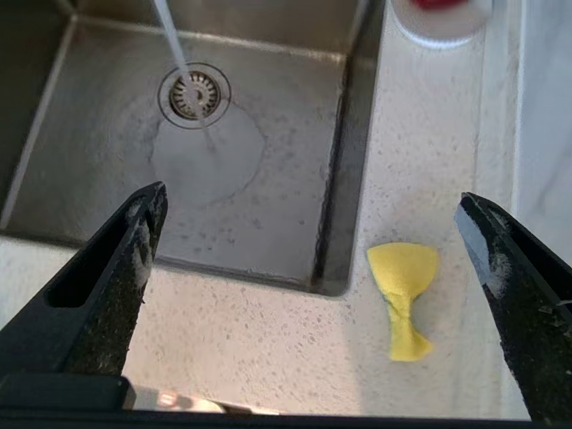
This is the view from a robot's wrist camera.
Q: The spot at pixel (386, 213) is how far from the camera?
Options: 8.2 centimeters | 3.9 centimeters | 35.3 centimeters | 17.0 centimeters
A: 35.3 centimeters
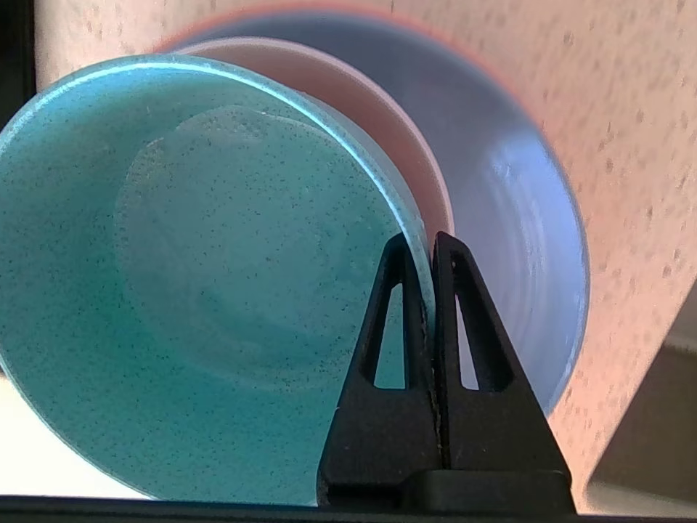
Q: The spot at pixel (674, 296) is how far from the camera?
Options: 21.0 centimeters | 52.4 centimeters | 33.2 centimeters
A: 21.0 centimeters
